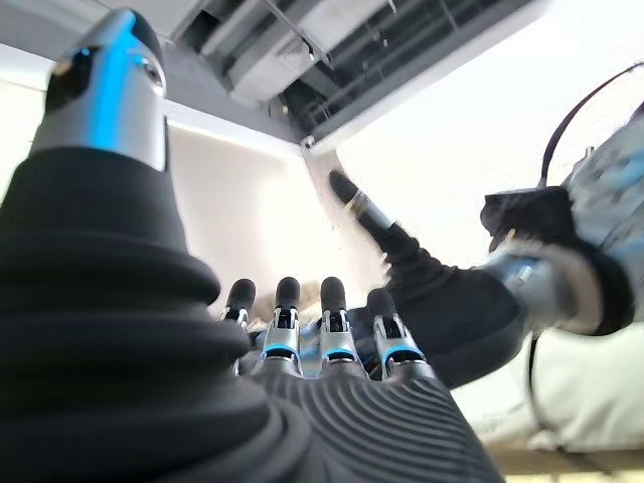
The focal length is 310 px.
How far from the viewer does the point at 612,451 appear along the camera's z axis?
623 millimetres

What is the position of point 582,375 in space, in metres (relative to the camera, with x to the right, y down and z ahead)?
(0.643, 0.343, 0.712)

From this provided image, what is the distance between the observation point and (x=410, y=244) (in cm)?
18.2

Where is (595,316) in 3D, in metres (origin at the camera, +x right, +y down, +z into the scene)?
(0.136, 0.042, 0.144)

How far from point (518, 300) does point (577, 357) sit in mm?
856

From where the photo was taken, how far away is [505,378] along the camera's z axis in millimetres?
851

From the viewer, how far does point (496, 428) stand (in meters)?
0.778

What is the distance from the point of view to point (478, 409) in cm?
86.0

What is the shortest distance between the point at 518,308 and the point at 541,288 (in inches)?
0.66

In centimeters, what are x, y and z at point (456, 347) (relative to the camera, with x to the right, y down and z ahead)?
(7.1, 5.5, 14.0)

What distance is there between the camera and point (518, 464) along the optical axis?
71.4cm

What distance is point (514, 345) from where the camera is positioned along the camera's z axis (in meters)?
0.142

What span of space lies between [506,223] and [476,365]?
0.263 ft

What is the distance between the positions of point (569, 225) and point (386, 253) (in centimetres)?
8.9

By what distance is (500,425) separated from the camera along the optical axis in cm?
77.6

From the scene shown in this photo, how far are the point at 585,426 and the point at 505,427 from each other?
15.8 cm

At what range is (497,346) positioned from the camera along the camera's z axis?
0.139 metres

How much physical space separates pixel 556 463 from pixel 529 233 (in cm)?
83.7
